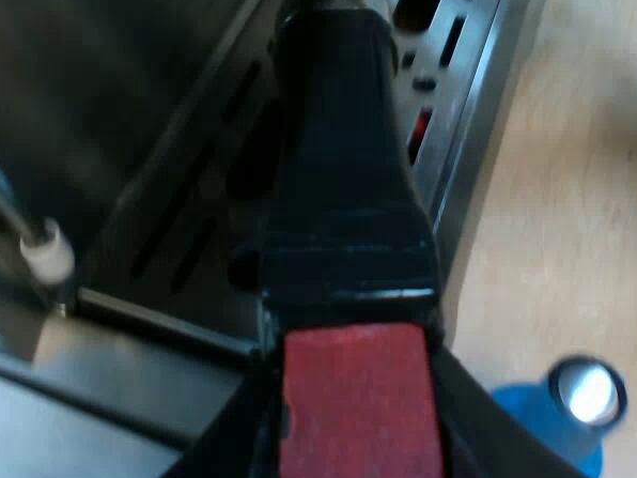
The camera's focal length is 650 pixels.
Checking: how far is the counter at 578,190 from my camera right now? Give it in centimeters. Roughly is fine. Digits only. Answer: 33
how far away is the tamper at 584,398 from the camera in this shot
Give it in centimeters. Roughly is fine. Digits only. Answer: 20
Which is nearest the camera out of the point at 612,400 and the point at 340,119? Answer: point at 340,119
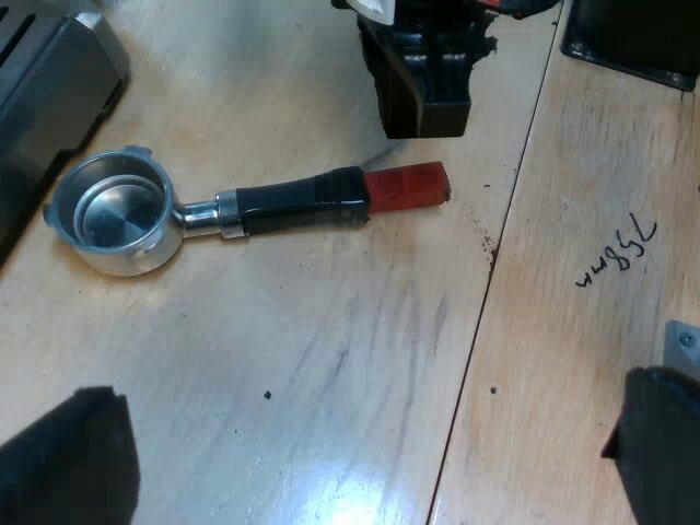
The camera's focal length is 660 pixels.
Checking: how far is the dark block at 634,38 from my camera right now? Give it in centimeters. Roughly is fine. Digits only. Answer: 43
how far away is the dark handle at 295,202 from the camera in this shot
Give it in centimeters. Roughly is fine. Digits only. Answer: 36
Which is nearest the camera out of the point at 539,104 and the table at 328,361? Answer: table at 328,361
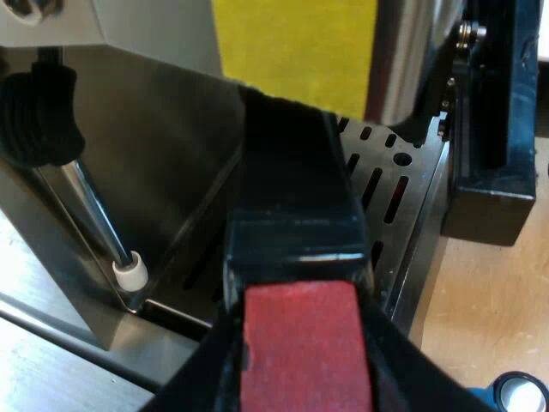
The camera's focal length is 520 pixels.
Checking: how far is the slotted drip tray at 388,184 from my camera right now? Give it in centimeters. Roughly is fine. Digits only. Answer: 30
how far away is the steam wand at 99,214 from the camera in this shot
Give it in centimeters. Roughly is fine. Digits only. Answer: 19
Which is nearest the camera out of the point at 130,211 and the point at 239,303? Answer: point at 239,303
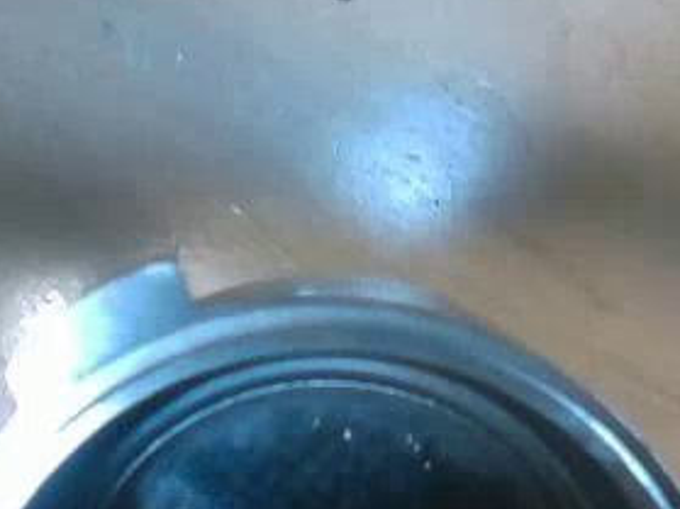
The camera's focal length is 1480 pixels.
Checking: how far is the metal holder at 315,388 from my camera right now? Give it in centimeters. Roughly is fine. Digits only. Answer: 12
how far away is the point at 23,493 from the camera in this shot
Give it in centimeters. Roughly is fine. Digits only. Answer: 10
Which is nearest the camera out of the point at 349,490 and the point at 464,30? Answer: point at 349,490
